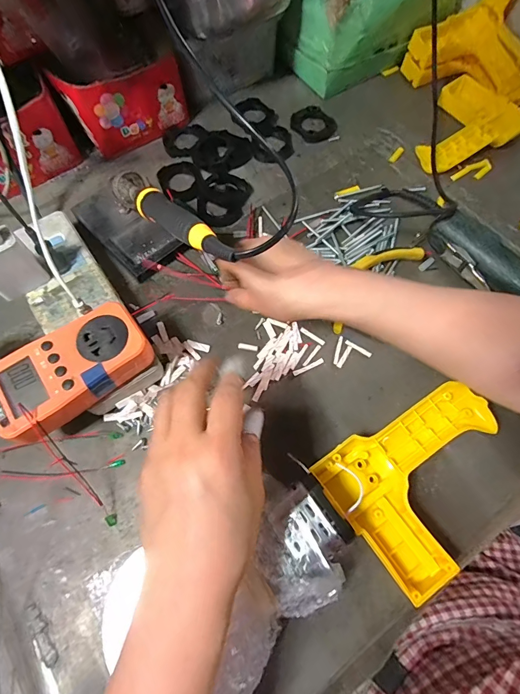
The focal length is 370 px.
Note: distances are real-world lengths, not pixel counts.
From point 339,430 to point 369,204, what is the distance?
0.907 feet

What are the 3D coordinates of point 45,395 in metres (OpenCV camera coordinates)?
(-0.167, 0.038, 0.286)

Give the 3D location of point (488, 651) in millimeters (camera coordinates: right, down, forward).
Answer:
(165, 221, 266)

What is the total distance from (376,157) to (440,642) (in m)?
0.520

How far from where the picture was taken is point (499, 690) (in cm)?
22.1

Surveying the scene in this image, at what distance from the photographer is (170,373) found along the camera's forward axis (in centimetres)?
35.1

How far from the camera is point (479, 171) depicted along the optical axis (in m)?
0.461

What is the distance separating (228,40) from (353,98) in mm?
184

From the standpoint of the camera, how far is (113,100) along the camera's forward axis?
0.425m

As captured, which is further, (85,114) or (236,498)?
(85,114)

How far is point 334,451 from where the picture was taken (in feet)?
0.994

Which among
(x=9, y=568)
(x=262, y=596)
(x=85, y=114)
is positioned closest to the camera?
(x=262, y=596)

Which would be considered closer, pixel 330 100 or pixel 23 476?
pixel 23 476

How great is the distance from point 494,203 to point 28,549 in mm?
605

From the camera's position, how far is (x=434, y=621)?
0.322 meters

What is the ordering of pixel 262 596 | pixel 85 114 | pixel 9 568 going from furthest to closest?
pixel 85 114 > pixel 9 568 > pixel 262 596

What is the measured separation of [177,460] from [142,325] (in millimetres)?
210

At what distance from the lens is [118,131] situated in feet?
1.495

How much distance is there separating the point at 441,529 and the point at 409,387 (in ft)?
0.398

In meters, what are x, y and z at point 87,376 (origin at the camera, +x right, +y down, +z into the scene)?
(-0.136, 0.023, 0.290)

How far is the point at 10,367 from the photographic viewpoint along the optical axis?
11.68 inches

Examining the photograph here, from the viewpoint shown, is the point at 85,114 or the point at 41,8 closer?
the point at 41,8

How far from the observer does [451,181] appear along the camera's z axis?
18.02 inches
